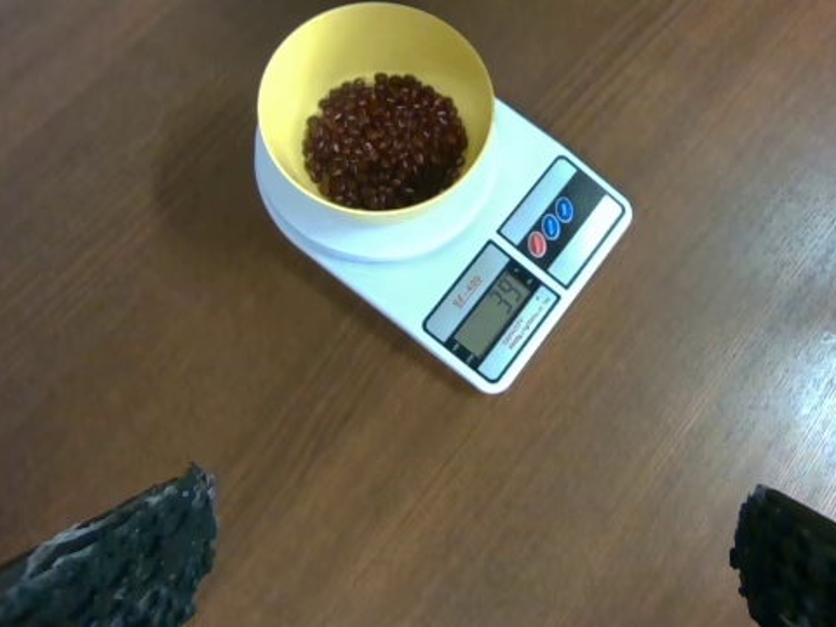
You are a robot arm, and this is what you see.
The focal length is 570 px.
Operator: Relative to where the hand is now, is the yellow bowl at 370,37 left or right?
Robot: left
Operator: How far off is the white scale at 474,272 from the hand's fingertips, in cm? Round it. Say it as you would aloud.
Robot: twenty-five centimetres
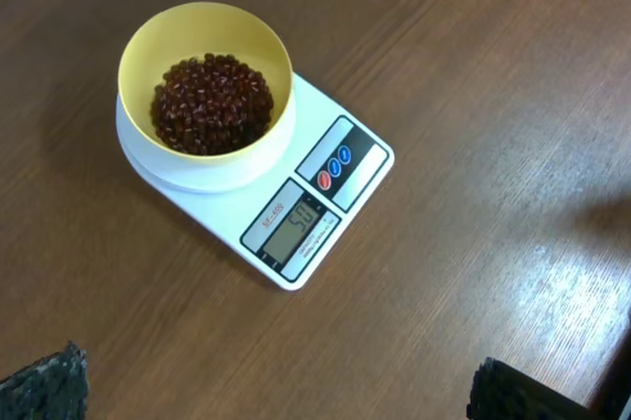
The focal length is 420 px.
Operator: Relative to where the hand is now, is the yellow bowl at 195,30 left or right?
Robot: left
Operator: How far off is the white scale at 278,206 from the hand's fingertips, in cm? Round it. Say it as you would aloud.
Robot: twenty-five centimetres
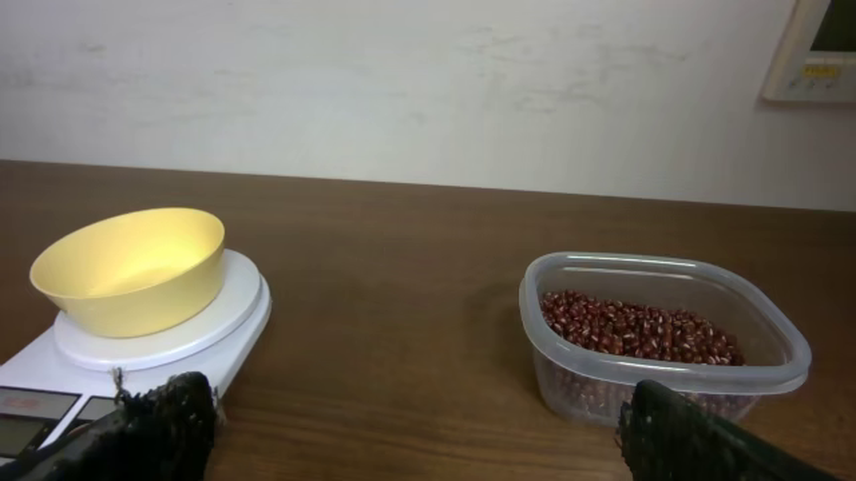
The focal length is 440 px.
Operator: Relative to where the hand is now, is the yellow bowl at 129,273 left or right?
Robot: left
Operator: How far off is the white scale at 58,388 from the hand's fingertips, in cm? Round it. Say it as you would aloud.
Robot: thirty centimetres
